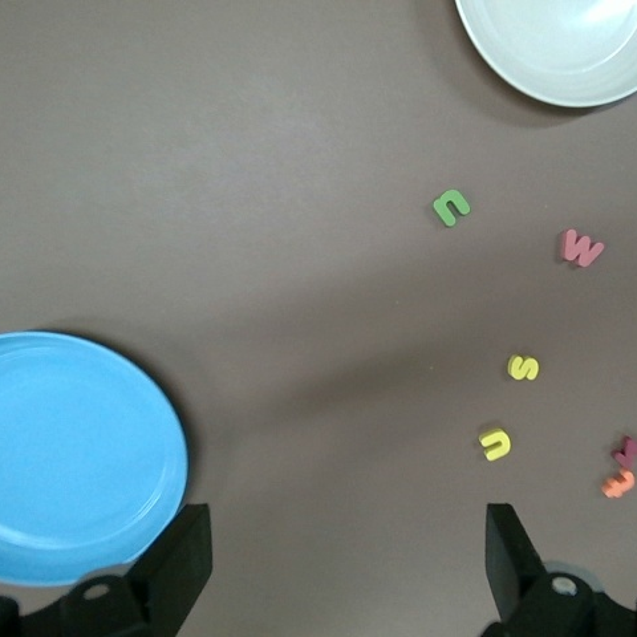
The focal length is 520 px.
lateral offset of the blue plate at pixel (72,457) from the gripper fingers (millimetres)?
225 millimetres left
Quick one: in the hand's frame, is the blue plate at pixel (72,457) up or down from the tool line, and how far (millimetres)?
58 millimetres down
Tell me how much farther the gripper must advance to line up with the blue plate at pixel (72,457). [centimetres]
21.9 centimetres
